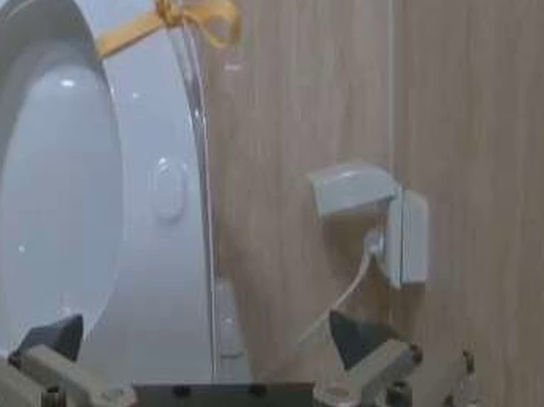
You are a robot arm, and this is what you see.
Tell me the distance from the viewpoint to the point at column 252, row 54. Roughly 80.5 centimeters from the viewpoint.
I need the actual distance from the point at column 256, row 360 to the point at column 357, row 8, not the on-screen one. I'd say 44.3 centimeters.
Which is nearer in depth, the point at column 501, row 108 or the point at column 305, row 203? The point at column 501, row 108 is nearer the lens.
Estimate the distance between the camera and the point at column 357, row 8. Looks like 81.0 centimeters.
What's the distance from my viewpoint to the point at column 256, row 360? It's 83.5 centimeters away.
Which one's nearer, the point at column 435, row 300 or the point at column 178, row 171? Going with the point at column 178, row 171.
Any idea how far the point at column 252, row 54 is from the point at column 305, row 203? Just about 19.4 centimeters.
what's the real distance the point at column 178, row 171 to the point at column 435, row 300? approx 39.6 centimeters
